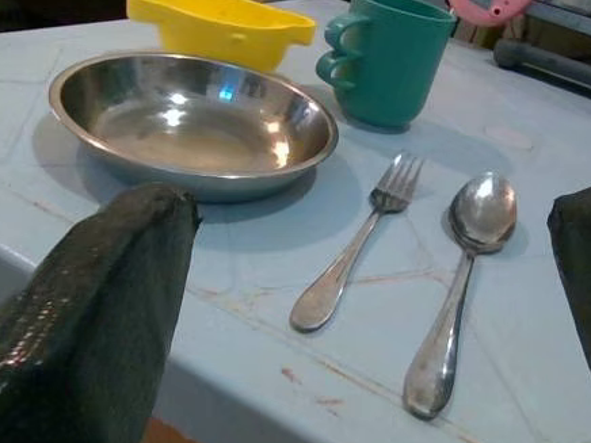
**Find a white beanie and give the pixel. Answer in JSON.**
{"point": null}

**The spoon or the surface at [82, 73]: which one is farther away from the camera? Answer in JSON.**
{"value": "surface at [82, 73]"}

